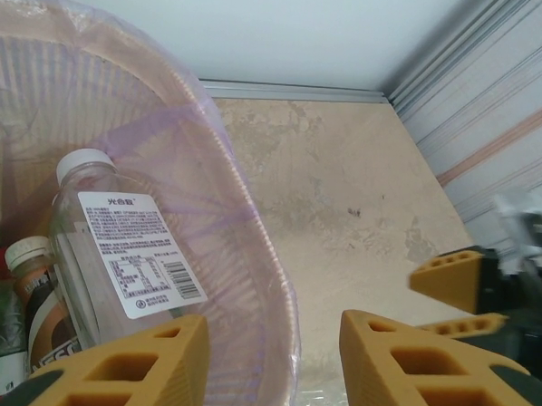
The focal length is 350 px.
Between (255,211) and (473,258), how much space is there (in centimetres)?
22.7

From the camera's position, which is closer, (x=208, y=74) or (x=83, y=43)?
(x=83, y=43)

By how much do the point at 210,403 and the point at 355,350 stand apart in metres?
0.142

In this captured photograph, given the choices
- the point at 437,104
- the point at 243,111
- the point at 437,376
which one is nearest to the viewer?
the point at 437,376

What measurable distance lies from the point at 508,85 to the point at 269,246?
2.738 ft

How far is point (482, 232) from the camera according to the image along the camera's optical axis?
851mm

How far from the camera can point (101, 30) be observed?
0.630 feet

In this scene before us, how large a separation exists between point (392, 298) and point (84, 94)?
0.555 m

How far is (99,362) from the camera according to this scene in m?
0.067

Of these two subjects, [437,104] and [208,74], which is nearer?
[208,74]

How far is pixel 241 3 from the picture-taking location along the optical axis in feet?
1.945

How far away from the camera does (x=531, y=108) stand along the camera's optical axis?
73.7 centimetres

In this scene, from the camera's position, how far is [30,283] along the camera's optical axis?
0.257 metres

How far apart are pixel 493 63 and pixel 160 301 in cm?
89.1

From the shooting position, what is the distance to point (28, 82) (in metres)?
0.214

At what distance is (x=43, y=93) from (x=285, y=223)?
407mm

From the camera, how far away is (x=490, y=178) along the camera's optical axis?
822mm

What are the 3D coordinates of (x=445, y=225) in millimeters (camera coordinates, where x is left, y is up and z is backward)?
(-386, -49, -781)

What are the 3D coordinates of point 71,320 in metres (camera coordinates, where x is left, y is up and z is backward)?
(0.136, -0.080, -0.239)

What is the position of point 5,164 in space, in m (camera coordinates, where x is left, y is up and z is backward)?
(0.194, 0.028, -0.254)

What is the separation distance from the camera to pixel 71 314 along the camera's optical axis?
229 millimetres

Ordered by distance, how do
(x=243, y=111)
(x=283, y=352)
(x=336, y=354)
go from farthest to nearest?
(x=243, y=111)
(x=336, y=354)
(x=283, y=352)

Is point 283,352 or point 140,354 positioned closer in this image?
point 140,354
